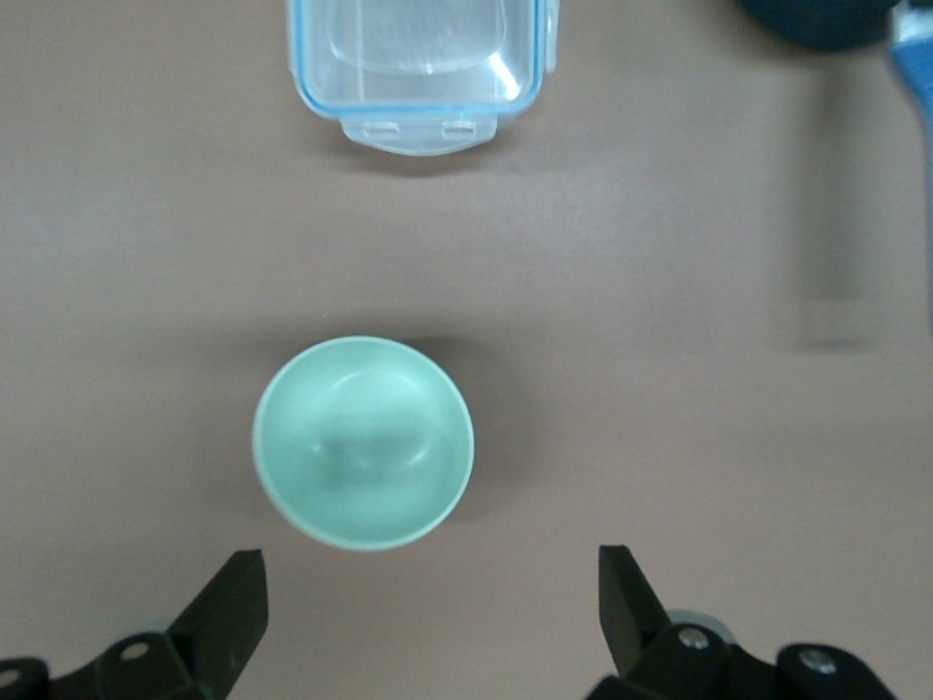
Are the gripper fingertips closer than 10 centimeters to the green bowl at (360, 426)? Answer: no
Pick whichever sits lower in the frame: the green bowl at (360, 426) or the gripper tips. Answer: the gripper tips
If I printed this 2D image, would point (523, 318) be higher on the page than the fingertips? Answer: yes
